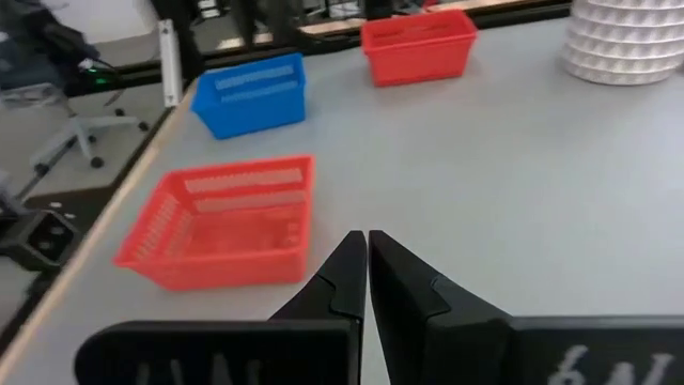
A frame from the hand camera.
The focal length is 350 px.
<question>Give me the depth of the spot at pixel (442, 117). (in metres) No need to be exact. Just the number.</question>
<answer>0.43</answer>
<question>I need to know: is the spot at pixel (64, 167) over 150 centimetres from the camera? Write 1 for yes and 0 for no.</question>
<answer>1</answer>
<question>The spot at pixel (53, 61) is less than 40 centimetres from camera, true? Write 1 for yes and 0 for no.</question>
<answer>0</answer>
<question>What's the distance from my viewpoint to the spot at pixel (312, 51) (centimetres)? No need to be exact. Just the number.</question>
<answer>63</answer>
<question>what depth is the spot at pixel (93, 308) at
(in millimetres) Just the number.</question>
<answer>301</answer>
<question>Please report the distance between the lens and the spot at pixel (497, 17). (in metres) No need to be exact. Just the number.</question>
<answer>0.60</answer>
